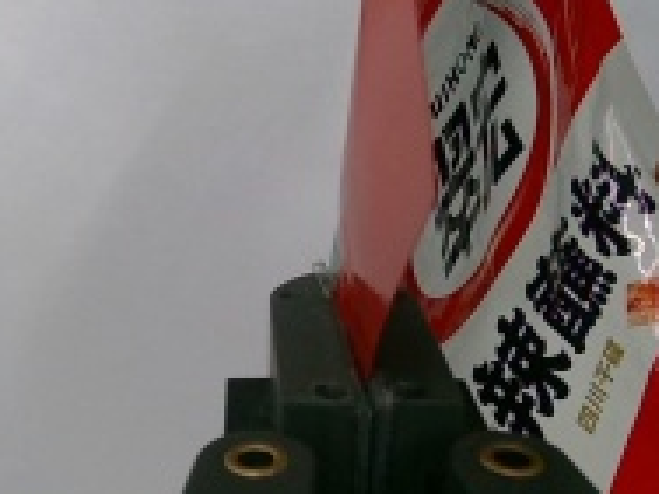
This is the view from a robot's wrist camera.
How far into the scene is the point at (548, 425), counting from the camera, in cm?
18
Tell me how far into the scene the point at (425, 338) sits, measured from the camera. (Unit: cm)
10
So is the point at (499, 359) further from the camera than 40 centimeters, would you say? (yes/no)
no
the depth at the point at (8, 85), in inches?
14
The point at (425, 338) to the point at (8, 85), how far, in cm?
32
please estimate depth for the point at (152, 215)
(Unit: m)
0.30
